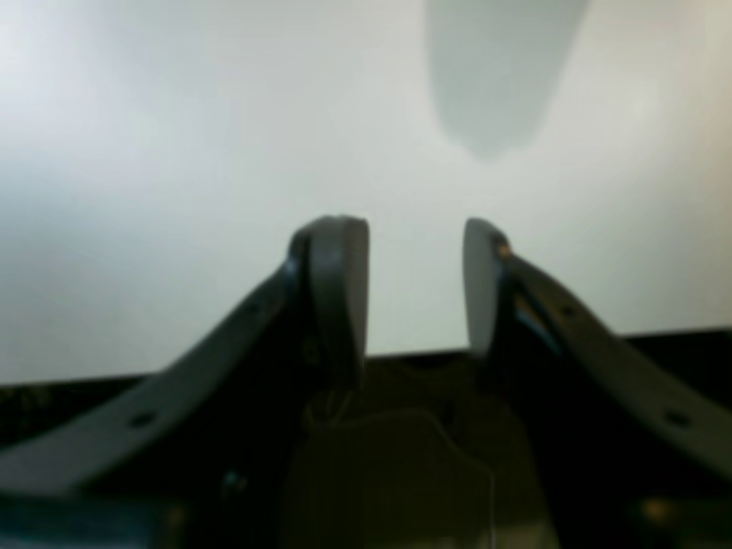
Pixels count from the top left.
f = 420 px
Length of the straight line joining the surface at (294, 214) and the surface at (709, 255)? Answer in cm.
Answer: approximately 23 cm
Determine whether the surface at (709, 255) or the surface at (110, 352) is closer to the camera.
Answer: the surface at (110, 352)
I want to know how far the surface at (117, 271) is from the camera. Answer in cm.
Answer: approximately 19 cm
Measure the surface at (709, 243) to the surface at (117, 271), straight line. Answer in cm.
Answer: approximately 31 cm
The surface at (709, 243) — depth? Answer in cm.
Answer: approximately 22 cm
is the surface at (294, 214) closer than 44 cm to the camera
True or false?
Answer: true
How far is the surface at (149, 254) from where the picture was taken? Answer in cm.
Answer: approximately 19 cm
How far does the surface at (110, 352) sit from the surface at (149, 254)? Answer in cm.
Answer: approximately 4 cm
